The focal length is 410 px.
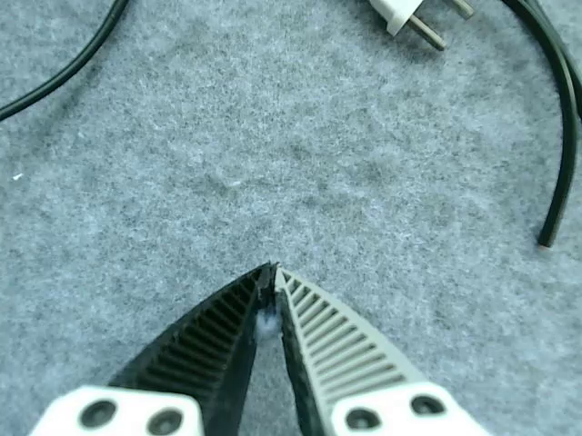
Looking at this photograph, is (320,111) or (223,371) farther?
(320,111)

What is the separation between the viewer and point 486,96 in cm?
14.7

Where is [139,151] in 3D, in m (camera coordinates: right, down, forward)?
(-0.054, -0.024, 0.147)

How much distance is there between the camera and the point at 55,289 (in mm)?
144

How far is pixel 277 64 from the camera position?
0.149 m

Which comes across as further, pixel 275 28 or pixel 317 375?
pixel 275 28

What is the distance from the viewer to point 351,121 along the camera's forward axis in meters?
0.147

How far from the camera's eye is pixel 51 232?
0.477ft

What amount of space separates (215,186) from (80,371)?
7.8cm

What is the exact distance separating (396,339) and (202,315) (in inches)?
2.90

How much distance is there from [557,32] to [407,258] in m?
0.099

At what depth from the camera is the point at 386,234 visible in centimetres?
14.5

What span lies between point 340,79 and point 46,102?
10.7cm

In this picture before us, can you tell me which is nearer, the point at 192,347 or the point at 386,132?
the point at 192,347

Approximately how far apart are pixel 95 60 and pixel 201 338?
0.113 m

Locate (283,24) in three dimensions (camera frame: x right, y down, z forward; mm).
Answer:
(-3, -71, 150)

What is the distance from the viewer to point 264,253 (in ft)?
0.475

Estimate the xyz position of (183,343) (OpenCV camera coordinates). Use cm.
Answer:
(-2.4, 2.8, 9.3)

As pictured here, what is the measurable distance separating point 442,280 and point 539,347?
4.0cm

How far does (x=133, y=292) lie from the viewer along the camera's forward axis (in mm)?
143

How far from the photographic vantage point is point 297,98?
14.8cm
